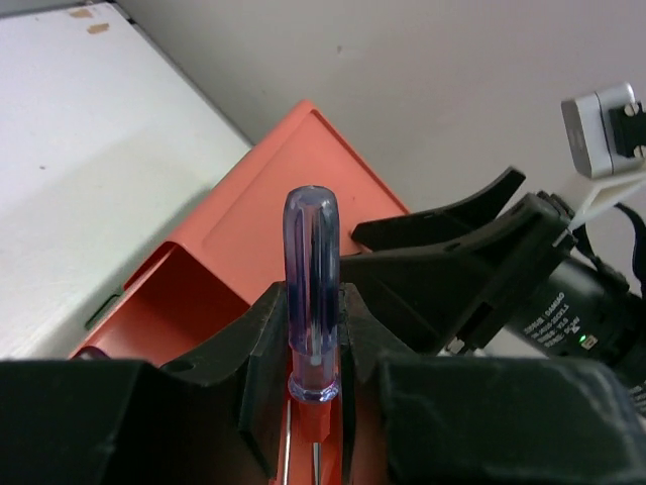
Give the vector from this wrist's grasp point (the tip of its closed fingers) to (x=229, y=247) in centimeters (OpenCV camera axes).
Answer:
(-4.4, -1.7, 5.7)

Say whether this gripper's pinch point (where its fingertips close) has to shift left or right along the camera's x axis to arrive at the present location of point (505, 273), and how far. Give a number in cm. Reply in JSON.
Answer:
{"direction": "right", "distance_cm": 8.3}

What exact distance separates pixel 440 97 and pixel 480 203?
0.249 meters

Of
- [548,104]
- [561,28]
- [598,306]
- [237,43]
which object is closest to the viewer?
[598,306]

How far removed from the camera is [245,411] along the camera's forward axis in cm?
6.1

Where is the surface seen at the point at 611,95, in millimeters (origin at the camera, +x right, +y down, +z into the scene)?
(126, -67, 172)

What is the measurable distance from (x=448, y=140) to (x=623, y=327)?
1.117 feet

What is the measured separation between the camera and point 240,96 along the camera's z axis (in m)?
0.530

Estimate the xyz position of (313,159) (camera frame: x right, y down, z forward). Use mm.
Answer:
(-9, -67, 298)

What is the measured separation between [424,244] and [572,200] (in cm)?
10.1

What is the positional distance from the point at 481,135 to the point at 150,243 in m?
0.386

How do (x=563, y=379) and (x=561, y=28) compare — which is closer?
(x=563, y=379)

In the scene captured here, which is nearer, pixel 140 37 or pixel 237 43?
pixel 140 37

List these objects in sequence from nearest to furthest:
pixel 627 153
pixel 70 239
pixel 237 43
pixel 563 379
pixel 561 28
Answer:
pixel 563 379
pixel 627 153
pixel 70 239
pixel 561 28
pixel 237 43

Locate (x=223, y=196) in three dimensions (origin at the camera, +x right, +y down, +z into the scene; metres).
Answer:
(-0.056, -0.028, 0.217)

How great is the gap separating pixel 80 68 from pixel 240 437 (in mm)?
418

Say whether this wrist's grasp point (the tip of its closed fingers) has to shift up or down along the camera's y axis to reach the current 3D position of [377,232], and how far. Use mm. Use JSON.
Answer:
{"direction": "up", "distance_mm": 27}

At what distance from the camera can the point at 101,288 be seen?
0.291 meters

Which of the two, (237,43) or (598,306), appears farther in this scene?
(237,43)

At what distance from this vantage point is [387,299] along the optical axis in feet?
0.671

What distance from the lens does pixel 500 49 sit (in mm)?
410

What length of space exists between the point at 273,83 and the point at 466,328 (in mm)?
422

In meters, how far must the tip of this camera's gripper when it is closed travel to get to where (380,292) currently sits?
0.066

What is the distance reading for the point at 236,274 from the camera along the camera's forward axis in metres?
0.202

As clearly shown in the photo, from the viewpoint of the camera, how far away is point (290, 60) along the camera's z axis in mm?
481

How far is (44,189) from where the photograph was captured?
0.293 m

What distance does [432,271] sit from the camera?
19.0cm
